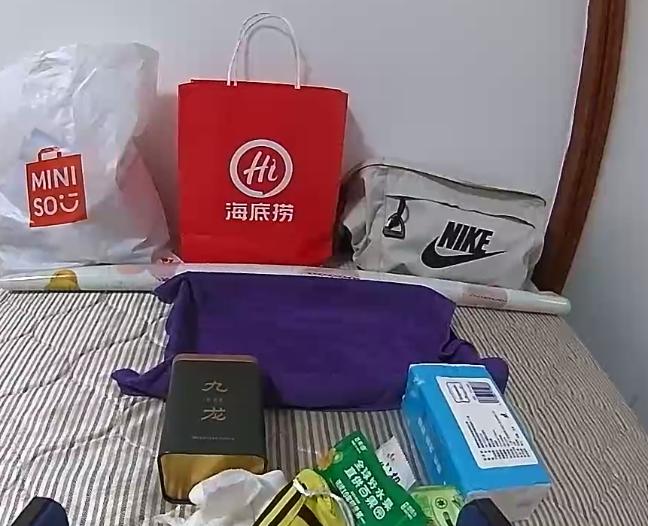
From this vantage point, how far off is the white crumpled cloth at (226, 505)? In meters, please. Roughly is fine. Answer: 0.26 meters
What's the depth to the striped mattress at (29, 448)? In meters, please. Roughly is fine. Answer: 0.33 meters
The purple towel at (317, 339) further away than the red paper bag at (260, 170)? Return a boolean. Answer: False
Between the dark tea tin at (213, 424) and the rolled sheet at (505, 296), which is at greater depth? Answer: The rolled sheet
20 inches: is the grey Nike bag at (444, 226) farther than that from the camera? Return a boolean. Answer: True
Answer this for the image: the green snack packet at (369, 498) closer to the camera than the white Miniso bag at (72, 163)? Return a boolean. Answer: True
